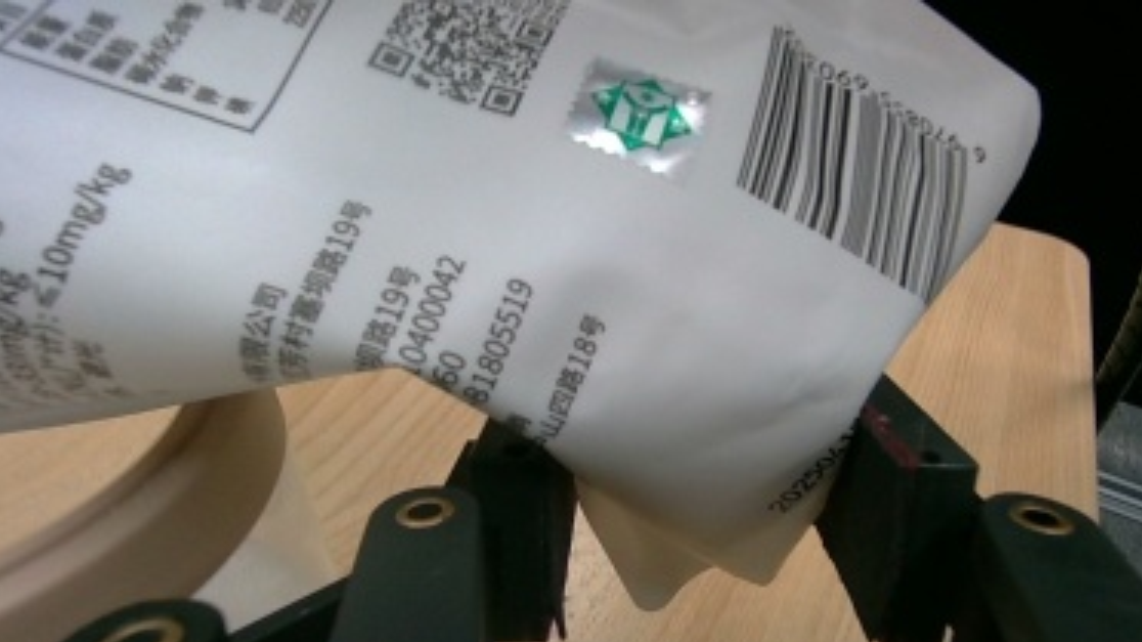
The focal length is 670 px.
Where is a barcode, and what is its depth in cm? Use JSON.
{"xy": [854, 164], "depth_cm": 8.0}
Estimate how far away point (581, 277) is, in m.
0.072
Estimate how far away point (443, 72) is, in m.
0.074
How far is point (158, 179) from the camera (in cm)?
8.5
